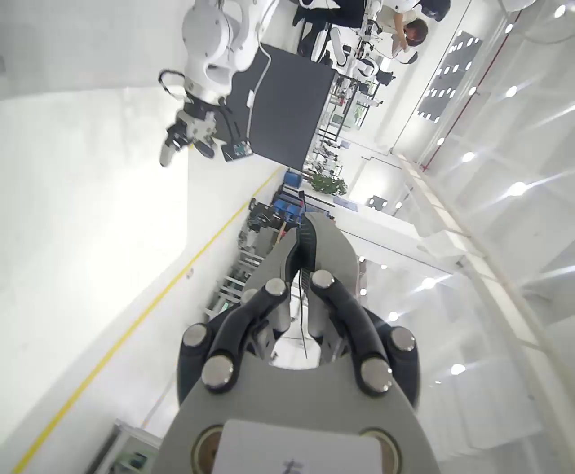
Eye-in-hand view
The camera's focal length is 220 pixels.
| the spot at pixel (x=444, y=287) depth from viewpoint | 4.36 metres |
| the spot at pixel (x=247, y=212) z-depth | 4.21 metres |
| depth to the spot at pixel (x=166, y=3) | 1.06 metres |
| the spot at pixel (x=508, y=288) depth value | 3.53 metres |
